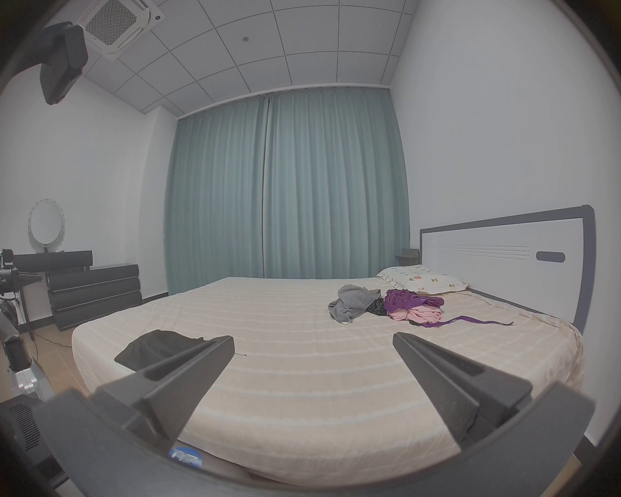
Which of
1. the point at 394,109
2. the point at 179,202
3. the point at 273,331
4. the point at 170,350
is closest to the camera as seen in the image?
the point at 170,350

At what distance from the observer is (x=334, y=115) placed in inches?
74.77

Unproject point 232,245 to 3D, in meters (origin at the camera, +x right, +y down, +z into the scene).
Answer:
(-0.949, -0.037, 2.032)

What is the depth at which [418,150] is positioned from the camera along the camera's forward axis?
1.475 metres

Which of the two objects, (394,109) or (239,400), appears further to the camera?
(394,109)

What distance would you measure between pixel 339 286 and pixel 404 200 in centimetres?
132.3

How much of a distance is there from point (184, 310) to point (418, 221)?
207.5cm

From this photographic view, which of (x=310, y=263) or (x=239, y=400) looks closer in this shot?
(x=239, y=400)

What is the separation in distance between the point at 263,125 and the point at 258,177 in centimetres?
74.4

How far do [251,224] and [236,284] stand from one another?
0.834 m

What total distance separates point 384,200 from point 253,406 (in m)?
2.068

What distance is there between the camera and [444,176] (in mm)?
1140

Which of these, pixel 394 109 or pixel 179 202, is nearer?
pixel 394 109

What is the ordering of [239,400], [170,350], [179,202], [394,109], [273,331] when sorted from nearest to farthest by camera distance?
1. [239,400]
2. [170,350]
3. [273,331]
4. [394,109]
5. [179,202]

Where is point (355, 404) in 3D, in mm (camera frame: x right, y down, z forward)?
(93, 320, 279)

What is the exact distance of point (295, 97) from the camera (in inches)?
76.22

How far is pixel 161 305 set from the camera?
77.3 centimetres

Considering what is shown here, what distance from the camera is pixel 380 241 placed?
6.269 ft

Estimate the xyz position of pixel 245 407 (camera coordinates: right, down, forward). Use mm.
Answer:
(-131, 323, 265)

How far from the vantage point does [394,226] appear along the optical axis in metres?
1.888

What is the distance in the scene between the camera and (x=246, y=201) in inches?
78.88

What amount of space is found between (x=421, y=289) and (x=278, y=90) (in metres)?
2.859

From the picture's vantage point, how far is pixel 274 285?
1.416 meters
